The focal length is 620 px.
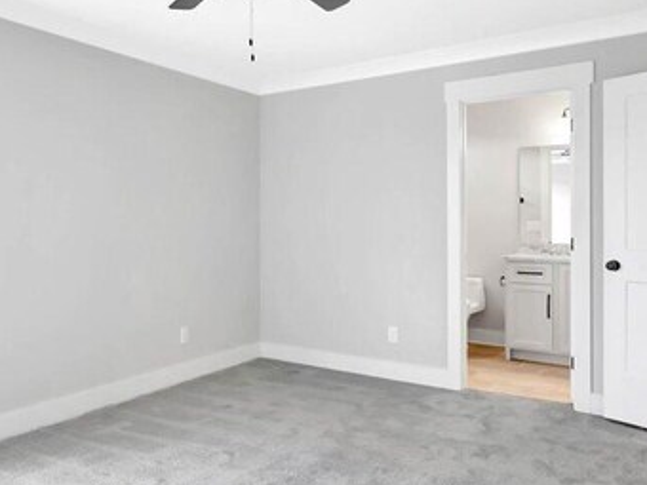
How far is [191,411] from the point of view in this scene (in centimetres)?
394

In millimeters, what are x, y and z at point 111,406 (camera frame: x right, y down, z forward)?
(-1397, 1070, 4007)

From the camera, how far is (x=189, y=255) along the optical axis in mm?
4700

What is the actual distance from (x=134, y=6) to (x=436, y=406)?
10.3 ft

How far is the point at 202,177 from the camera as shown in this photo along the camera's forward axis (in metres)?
4.82

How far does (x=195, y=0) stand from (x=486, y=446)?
8.90 ft

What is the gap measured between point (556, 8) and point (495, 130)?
2.74 meters

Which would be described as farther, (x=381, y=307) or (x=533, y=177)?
(x=533, y=177)

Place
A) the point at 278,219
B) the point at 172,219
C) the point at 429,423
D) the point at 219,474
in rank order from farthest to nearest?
1. the point at 278,219
2. the point at 172,219
3. the point at 429,423
4. the point at 219,474

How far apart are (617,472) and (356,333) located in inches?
88.0

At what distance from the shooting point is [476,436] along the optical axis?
3.62 m

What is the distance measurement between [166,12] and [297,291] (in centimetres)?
260

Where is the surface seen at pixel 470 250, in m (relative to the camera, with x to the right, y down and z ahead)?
(1.51, 0.07, 6.59)

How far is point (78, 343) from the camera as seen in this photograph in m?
3.83

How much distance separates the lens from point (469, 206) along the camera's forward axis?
662 centimetres

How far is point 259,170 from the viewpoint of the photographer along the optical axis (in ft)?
17.9

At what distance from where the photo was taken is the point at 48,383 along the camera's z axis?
3643 mm

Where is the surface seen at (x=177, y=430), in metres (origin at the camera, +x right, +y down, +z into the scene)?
(-0.85, 1.09, 3.58)

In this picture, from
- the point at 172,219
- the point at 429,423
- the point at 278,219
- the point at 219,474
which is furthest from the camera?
the point at 278,219

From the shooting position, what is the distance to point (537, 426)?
3794 millimetres

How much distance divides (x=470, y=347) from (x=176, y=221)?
11.1 ft

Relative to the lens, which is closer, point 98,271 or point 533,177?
point 98,271
